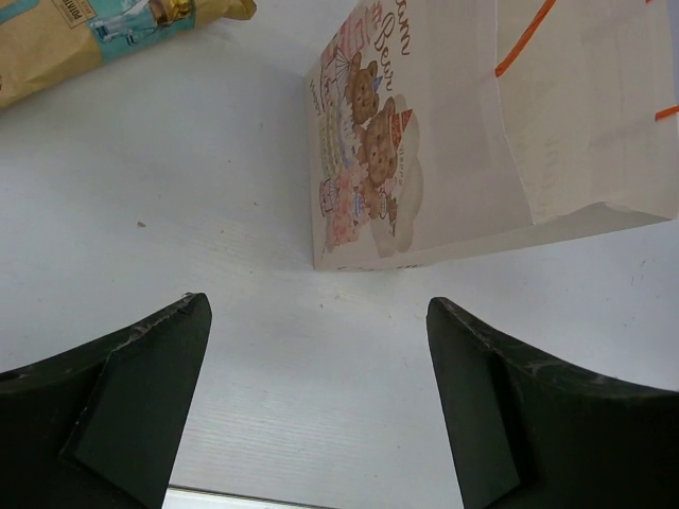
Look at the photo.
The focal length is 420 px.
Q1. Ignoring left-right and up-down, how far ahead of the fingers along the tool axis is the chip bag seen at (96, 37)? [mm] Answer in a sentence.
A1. Only counting the approach direction, the chip bag seen at (96, 37) is forward of the fingertip plane by 247 mm.

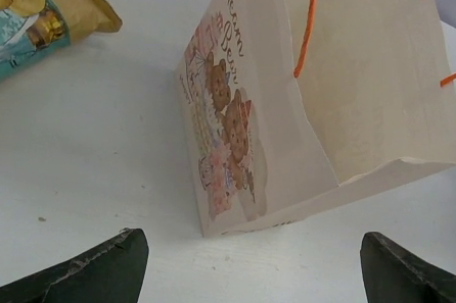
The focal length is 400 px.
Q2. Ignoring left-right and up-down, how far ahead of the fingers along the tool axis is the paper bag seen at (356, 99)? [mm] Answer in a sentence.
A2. Only counting the approach direction, the paper bag seen at (356, 99) is forward of the fingertip plane by 229 mm.

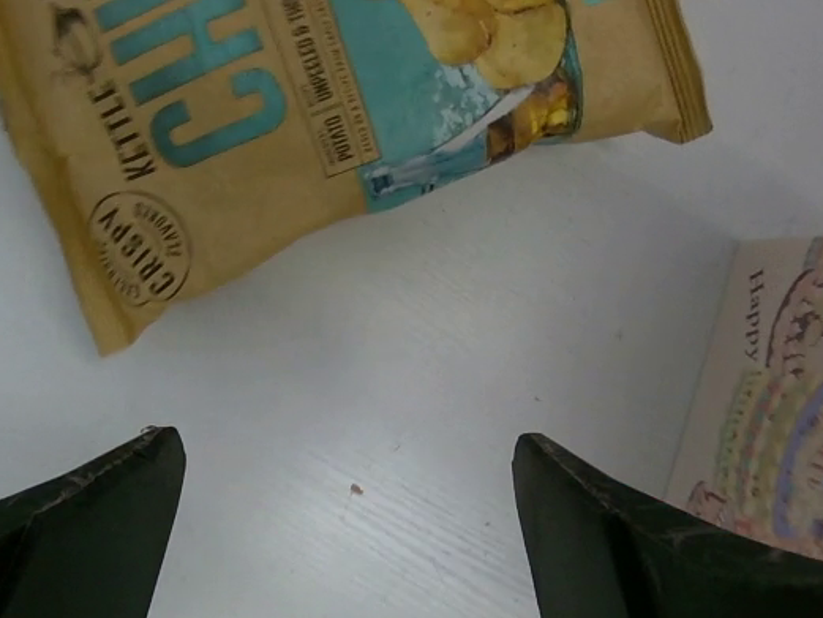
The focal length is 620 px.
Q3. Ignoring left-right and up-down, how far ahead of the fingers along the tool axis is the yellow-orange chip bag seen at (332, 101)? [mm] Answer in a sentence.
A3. Only counting the approach direction, the yellow-orange chip bag seen at (332, 101) is forward of the fingertip plane by 131 mm.

